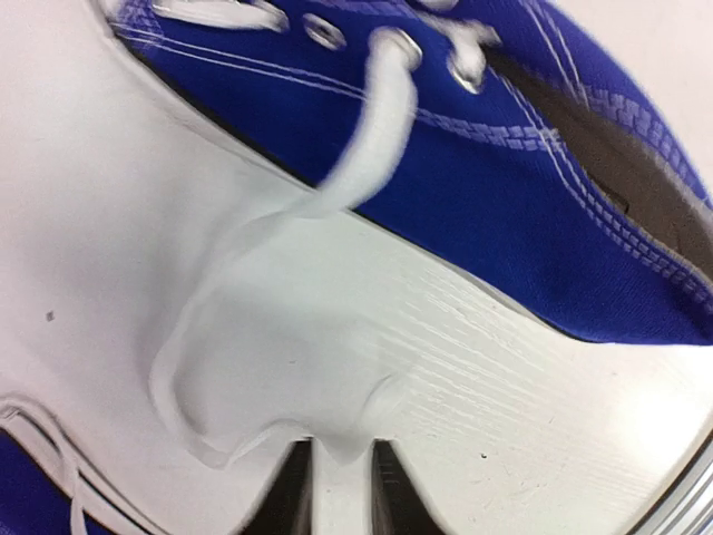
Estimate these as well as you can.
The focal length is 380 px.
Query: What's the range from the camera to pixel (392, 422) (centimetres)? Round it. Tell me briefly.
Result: Relative to the camera, pixel (392, 422) sits at a depth of 14 cm.
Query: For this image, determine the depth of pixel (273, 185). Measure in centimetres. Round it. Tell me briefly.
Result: Pixel (273, 185) is at a depth of 13 cm.
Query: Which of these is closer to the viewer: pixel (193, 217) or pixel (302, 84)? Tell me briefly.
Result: Between pixel (193, 217) and pixel (302, 84), the one that comes first in depth is pixel (302, 84).
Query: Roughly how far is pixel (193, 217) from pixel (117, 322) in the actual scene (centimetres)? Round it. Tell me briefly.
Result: The segment joining pixel (193, 217) and pixel (117, 322) has a length of 6 cm.
